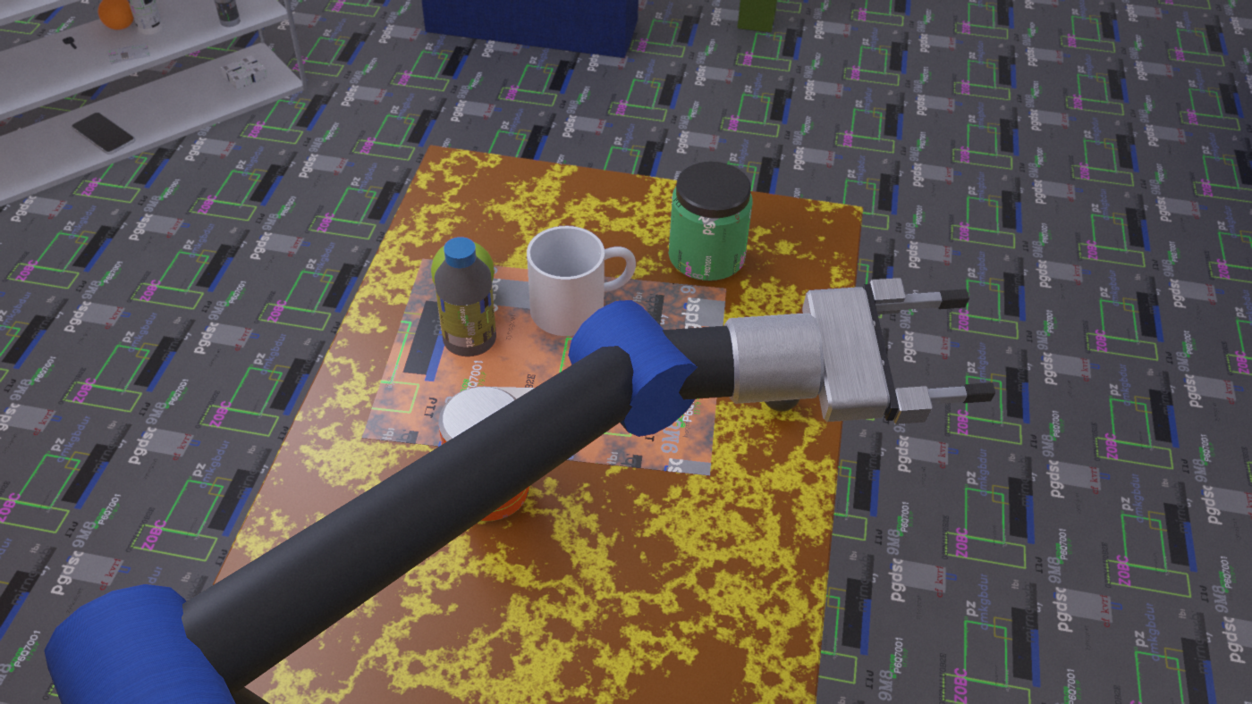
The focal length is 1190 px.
Can you tell if the jar at <710, 221> is more than 160 centimetres away from the camera?
1: Yes 2: No
-> 2: No
Camera-to-surface at <1017, 287> range?
1: 83 centimetres 2: 145 centimetres 3: 255 centimetres
-> 3: 255 centimetres
Distance from camera: which is greater, the surface at <768, 122> or the mug at <573, 294>?
1: the mug at <573, 294> 2: the surface at <768, 122>
-> 2: the surface at <768, 122>
With the surface at <735, 577> as zero, what's the depth of the surface at <864, 274>?
1: 152 centimetres 2: 217 centimetres
-> 1: 152 centimetres
Looking at this photo, would you say the bottle at <465, 300> is nearer to the camera than the surface at <657, 128>?
1: No 2: Yes
-> 2: Yes
what is distance between the jar at <710, 221> and the mug at <573, 294>
1: 11 centimetres 2: 16 centimetres
-> 2: 16 centimetres
